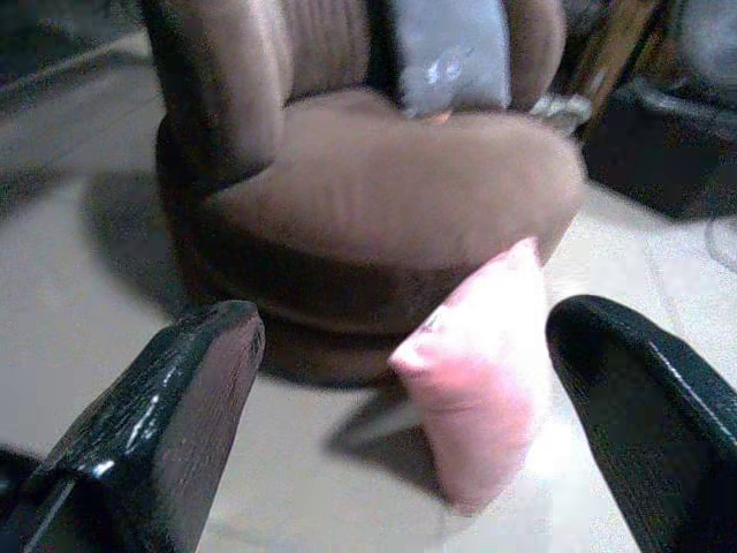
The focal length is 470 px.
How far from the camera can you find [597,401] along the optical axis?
0.282 ft

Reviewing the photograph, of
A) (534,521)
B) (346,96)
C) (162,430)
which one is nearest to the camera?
(162,430)

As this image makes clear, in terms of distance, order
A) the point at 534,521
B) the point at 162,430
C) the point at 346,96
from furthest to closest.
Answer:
the point at 346,96 → the point at 534,521 → the point at 162,430

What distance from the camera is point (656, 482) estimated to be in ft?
0.23

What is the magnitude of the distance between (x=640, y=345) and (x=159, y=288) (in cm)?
94.7

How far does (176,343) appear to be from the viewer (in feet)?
0.24

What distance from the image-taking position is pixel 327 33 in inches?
32.82

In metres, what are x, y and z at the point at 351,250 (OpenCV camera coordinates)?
(-0.027, -0.033, 0.608)

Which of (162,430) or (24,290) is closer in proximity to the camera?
(162,430)

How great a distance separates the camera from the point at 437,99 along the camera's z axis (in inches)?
33.11

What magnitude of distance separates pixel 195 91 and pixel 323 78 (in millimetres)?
356

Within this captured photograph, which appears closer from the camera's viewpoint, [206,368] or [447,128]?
[206,368]

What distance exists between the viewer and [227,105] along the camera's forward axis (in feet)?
1.87

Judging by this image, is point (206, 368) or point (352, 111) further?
point (352, 111)

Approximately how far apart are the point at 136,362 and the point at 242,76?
1.875ft

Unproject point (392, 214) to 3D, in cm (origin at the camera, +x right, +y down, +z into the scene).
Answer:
(2.6, -8.2, 62.9)

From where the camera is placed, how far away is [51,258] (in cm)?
89.9

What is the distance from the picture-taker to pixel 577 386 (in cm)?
9.3

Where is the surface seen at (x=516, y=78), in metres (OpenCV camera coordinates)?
(0.290, -0.399, 0.942)

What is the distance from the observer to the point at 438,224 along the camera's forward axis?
636 mm

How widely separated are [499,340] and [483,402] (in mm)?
82

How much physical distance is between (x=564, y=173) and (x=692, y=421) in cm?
85.3

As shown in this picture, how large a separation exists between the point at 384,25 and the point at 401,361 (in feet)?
2.11
